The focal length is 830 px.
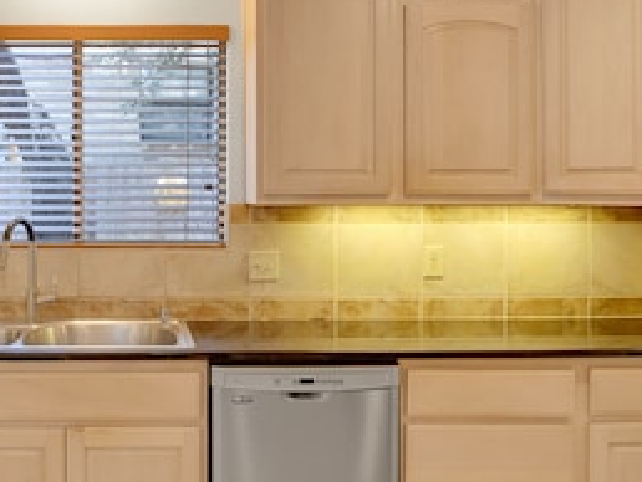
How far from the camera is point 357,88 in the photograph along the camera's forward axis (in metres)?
3.01

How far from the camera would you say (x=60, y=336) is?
124 inches

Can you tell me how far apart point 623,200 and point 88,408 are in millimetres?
1932

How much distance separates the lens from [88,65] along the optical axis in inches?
126

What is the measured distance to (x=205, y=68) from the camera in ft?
10.9

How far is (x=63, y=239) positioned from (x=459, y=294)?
160cm

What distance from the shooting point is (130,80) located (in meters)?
3.25

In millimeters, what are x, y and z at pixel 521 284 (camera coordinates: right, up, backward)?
(764, -162, -3598)

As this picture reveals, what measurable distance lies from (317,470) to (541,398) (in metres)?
0.77

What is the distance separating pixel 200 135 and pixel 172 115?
0.14m

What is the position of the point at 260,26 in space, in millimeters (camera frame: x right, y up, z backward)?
(-220, 761, -2920)

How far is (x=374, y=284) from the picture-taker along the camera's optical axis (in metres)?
3.47

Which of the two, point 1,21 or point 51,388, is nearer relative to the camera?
point 51,388

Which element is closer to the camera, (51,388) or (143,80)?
(51,388)

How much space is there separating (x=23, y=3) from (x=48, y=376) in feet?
4.93

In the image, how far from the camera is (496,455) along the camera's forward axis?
2.94m

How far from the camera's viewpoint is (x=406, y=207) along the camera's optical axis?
347 centimetres

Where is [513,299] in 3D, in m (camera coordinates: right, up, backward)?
(0.73, -0.22, -3.59)

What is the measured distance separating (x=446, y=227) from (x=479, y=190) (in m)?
0.36

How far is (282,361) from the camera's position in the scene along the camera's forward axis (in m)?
2.74
